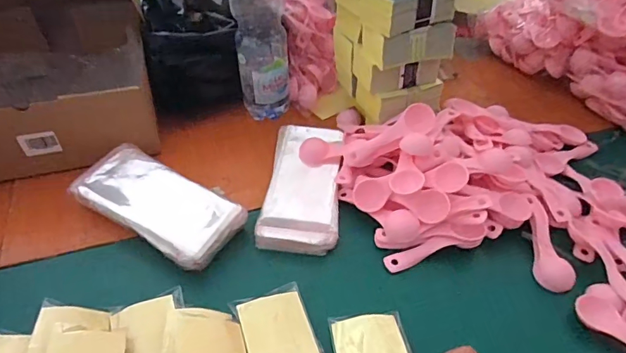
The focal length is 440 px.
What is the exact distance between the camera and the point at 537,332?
415 mm

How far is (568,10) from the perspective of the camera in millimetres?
616

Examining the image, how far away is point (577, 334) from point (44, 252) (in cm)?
53.6

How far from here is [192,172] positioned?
54.9 centimetres

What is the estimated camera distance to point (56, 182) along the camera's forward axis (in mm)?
532

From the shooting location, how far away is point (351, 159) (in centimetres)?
49.9

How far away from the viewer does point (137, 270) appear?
0.458 meters

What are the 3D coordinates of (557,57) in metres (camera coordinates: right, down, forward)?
(0.373, -0.180, 0.678)

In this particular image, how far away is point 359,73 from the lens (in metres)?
0.576

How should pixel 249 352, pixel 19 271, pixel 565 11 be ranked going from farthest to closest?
pixel 565 11, pixel 19 271, pixel 249 352

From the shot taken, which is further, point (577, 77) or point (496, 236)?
point (577, 77)

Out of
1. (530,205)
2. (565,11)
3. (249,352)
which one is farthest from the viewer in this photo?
(565,11)

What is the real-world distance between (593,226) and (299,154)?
34.1 centimetres

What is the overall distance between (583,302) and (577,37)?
41.2 centimetres

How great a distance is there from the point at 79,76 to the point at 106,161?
0.838 feet

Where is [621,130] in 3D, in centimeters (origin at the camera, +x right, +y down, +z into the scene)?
(43.0, -6.3, 62.0)

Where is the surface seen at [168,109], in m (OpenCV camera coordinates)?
(-0.199, -0.092, 0.602)

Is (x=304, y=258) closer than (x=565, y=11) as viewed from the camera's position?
Yes

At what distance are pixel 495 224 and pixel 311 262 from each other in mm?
206

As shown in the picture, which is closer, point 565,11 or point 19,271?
point 19,271

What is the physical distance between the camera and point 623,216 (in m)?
0.474

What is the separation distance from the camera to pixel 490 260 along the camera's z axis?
1.548 ft

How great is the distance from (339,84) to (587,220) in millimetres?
365
